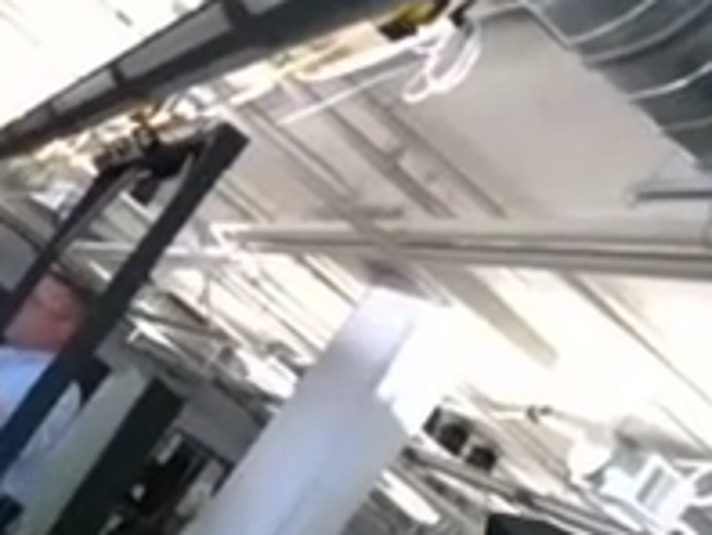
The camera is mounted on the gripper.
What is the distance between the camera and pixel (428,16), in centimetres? 371.1 cm
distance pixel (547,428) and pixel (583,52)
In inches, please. 103.3 in
